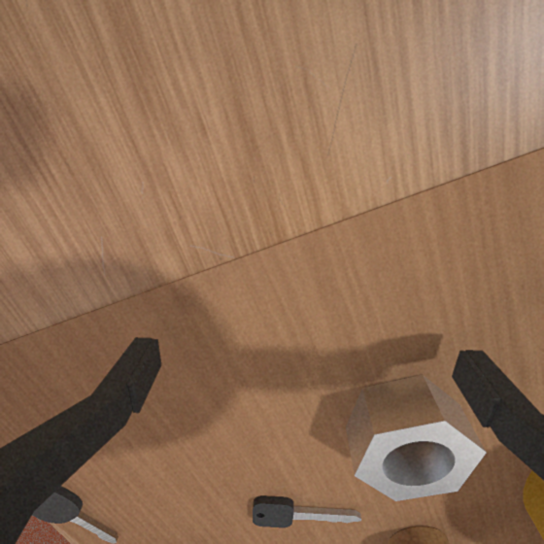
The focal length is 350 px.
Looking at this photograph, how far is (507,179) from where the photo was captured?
95 millimetres

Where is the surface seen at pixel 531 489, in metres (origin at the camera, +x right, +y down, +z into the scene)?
(0.112, 0.094, 0.151)

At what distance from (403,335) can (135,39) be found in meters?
0.116

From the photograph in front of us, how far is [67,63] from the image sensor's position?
0.283ft

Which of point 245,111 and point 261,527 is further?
point 261,527

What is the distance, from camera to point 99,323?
0.122 metres

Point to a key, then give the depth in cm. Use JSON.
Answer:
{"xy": [287, 512], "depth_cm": 16.5}

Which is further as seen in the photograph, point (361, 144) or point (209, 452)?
point (209, 452)

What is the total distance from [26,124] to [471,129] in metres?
0.117

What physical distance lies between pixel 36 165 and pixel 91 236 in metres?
0.024

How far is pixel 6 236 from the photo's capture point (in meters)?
0.108

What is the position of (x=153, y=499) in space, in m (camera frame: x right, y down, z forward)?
(-0.058, 0.111, 0.170)

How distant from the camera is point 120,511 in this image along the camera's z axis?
0.577 feet

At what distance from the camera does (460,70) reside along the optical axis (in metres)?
0.084

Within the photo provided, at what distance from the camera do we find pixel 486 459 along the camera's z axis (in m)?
0.149

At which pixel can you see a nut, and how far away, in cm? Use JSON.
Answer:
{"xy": [405, 422], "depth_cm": 11.4}

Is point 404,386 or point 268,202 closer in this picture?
point 268,202

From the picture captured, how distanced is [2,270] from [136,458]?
97 millimetres

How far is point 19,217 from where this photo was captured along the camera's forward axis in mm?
105
